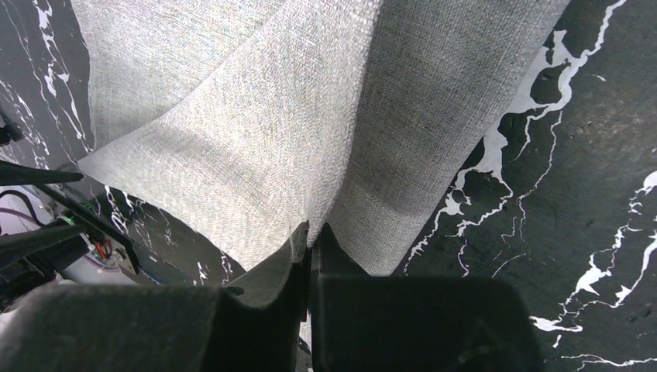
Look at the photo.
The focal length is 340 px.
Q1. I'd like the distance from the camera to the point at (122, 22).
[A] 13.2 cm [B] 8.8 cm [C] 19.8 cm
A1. C

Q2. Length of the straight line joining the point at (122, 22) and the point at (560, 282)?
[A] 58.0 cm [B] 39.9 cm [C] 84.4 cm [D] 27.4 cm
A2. D

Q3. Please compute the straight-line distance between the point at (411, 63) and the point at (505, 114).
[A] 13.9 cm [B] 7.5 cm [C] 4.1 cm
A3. C

